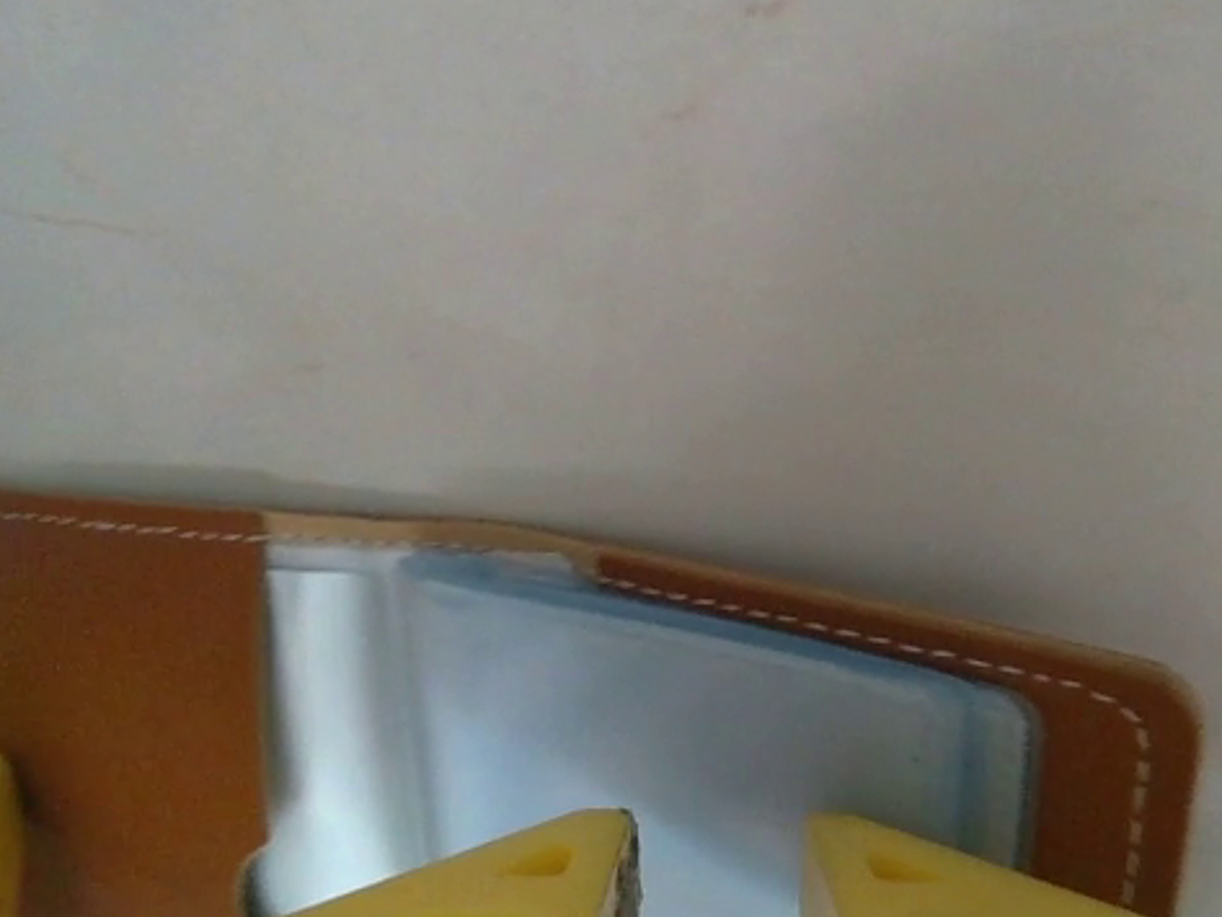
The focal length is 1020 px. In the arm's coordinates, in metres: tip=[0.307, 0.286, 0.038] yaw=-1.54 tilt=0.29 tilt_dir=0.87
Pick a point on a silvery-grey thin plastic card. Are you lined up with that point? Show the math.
Silvery-grey thin plastic card: pixel (657, 703)
Spot straight below the gripper: (750, 776)
Gap right in the picture ≈ -0.011 m
Gap up in the picture ≈ 0.007 m
Picture right, in the arm's axes = (cos(yaw), sin(yaw)) = (cos(-1.54), sin(-1.54)) = (0.031, -1.000)
Picture up, in the arm's axes = (-sin(yaw), cos(yaw)) = (1.000, 0.031)
Move = gap right × picture right + gap up × picture up = -0.011 × (0.031, -1.000) + 0.007 × (1.000, 0.031) = (0.007, 0.011) m
Goal = tip + move = (0.307, 0.286) + (0.007, 0.011) = (0.314, 0.297) m
Length of the move = √(0.007² + 0.011²) = 0.013 m
Lined up (within 0.02 m)? 0.013 < 0.02, so yes
